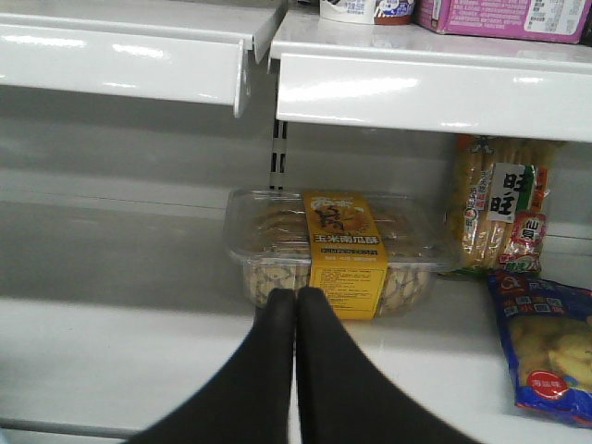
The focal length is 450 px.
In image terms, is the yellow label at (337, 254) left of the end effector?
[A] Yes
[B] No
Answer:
[B]
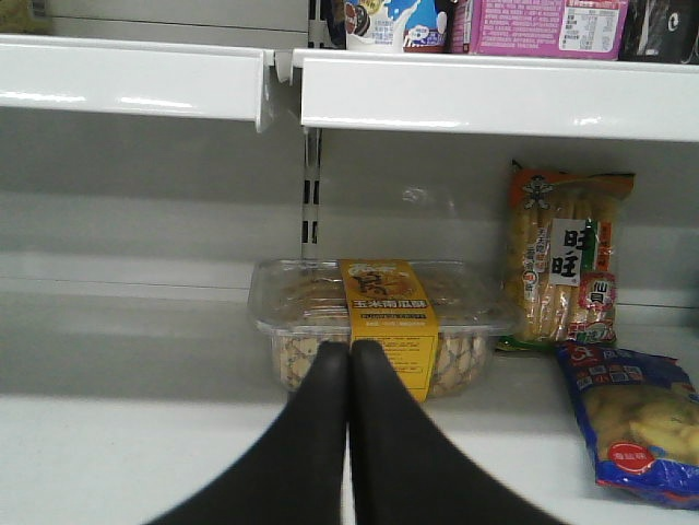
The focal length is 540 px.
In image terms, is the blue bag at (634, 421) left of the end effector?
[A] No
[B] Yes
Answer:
[A]
